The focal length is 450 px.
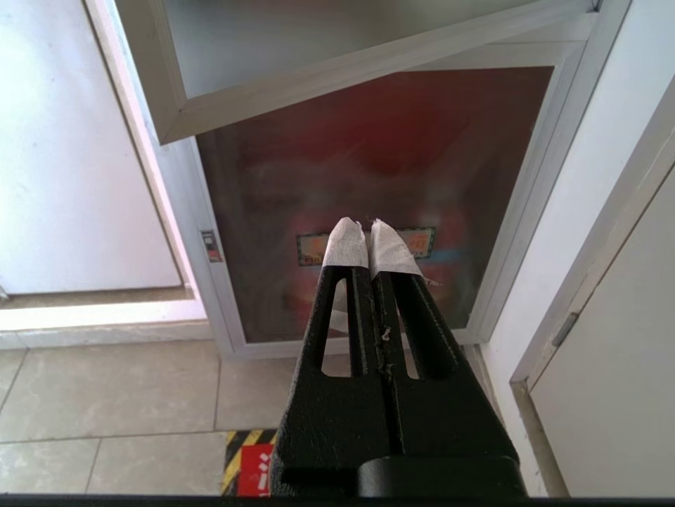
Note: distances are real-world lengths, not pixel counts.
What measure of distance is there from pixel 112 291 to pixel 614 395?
4.026 ft

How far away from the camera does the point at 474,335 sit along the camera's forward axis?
1.206 metres

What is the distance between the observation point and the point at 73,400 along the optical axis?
1.267m

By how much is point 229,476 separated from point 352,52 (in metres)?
1.051

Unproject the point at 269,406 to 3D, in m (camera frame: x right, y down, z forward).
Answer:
(-0.189, 0.423, 1.258)

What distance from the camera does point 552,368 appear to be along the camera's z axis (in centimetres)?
96.8

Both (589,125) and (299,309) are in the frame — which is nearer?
(589,125)

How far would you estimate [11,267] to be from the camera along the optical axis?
1193mm

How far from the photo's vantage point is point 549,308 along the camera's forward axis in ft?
2.918

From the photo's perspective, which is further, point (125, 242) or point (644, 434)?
point (125, 242)

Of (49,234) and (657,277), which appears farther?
(49,234)

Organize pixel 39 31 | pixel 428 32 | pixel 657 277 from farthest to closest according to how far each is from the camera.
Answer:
1. pixel 39 31
2. pixel 657 277
3. pixel 428 32

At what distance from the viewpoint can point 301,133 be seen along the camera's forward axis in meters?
0.736

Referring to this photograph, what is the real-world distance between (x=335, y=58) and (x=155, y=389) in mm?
1153

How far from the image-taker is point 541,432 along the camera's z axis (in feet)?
3.391

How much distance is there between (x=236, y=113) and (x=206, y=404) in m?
1.047

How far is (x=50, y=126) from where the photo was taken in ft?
3.018

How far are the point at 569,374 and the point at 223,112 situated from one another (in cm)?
83.0

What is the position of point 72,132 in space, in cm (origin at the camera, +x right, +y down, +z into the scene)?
(-55.3, -25.1, 93.4)

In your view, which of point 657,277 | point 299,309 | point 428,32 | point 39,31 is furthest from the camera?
point 299,309

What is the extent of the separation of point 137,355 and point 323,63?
1.211 m

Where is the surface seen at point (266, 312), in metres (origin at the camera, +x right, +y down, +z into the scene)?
(-0.167, 0.137, 1.063)

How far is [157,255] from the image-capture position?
1204 millimetres
